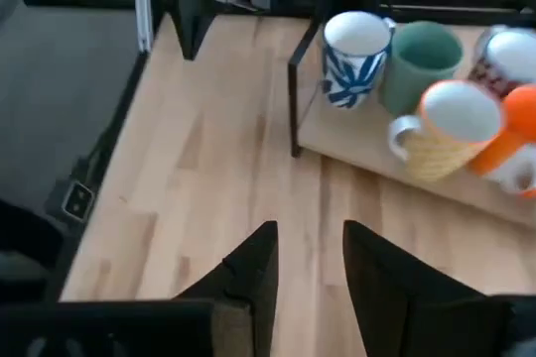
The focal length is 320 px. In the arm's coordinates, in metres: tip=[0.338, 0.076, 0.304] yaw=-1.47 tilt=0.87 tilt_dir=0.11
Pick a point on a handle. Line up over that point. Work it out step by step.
Handle: at (407, 123)
Going straight down, the gripper lands at: (298, 324)
Gap right in the image ~ 0.117 m
Gap up in the image ~ 0.183 m
Image right, in the arm's axes = (cos(yaw), sin(yaw)) = (cos(-1.47), sin(-1.47)) = (0.101, -0.995)
Image up, in the arm's axes = (-sin(yaw), cos(yaw)) = (0.995, 0.101)
Move = gap right * image right + gap up * image up = 0.117 * (0.101, -0.995) + 0.183 * (0.995, 0.101) = (0.194, -0.098) m
Target = tip + move = (0.338, 0.076) + (0.194, -0.098) = (0.532, -0.022) m
Length of the move = sqrt(0.194**2 + (-0.098)**2) = 0.217 m
Lined up already (within 0.02 m)? 0.217 >= 0.02, so no
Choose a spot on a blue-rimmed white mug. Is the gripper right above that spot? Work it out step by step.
Blue-rimmed white mug: at (358, 33)
Going straight down, the gripper lands at: (298, 324)
Gap right in the image ~ 0.079 m
Gap up in the image ~ 0.319 m
Image right, in the arm's axes = (cos(yaw), sin(yaw)) = (cos(-1.47), sin(-1.47)) = (0.101, -0.995)
Image up, in the arm's axes = (-sin(yaw), cos(yaw)) = (0.995, 0.101)
Move = gap right * image right + gap up * image up = 0.079 * (0.101, -0.995) + 0.319 * (0.995, 0.101) = (0.325, -0.046) m
Target = tip + move = (0.338, 0.076) + (0.325, -0.046) = (0.663, 0.030) m
Length of the move = sqrt(0.325**2 + (-0.046)**2) = 0.328 m
Lined up (within 0.02 m)? 0.328 >= 0.02, so no
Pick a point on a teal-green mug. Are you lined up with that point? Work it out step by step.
Teal-green mug: at (427, 51)
Going straight down, the gripper lands at: (298, 324)
Gap right in the image ~ 0.176 m
Gap up in the image ~ 0.322 m
Image right, in the arm's axes = (cos(yaw), sin(yaw)) = (cos(-1.47), sin(-1.47)) = (0.101, -0.995)
Image up, in the arm's axes = (-sin(yaw), cos(yaw)) = (0.995, 0.101)
Move = gap right * image right + gap up * image up = 0.176 * (0.101, -0.995) + 0.322 * (0.995, 0.101) = (0.338, -0.143) m
Target = tip + move = (0.338, 0.076) + (0.338, -0.143) = (0.676, -0.067) m
Length of the move = sqrt(0.338**2 + (-0.143)**2) = 0.367 m
Lined up (within 0.02 m)? 0.367 >= 0.02, so no
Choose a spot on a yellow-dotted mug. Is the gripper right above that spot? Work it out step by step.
Yellow-dotted mug: at (458, 124)
Going straight down, the gripper lands at: (298, 324)
Gap right in the image ~ 0.176 m
Gap up in the image ~ 0.186 m
Image right, in the arm's axes = (cos(yaw), sin(yaw)) = (cos(-1.47), sin(-1.47)) = (0.101, -0.995)
Image up, in the arm's axes = (-sin(yaw), cos(yaw)) = (0.995, 0.101)
Move = gap right * image right + gap up * image up = 0.176 * (0.101, -0.995) + 0.186 * (0.995, 0.101) = (0.203, -0.156) m
Target = tip + move = (0.338, 0.076) + (0.203, -0.156) = (0.541, -0.080) m
Length of the move = sqrt(0.203**2 + (-0.156)**2) = 0.256 m
Lined up (within 0.02 m)? 0.256 >= 0.02, so no
